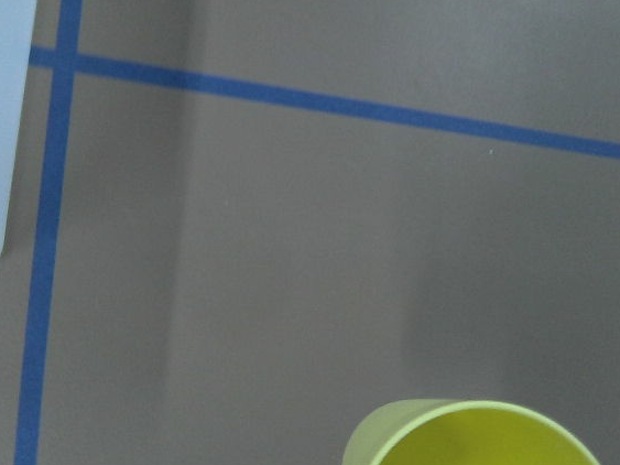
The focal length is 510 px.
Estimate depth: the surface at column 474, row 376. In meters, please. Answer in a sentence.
The surface at column 474, row 376 lies at roughly 0.287 m from the camera.
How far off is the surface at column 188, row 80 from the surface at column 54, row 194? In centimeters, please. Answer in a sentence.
A string stretched from the surface at column 54, row 194 to the surface at column 188, row 80 would measure 8.4 cm.
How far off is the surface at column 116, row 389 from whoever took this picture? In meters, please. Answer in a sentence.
The surface at column 116, row 389 has a depth from the camera of 0.243 m.
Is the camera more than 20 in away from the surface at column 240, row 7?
No.
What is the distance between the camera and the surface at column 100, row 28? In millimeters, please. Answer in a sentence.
The camera is separated from the surface at column 100, row 28 by 248 mm.
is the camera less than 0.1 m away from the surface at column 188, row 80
No.
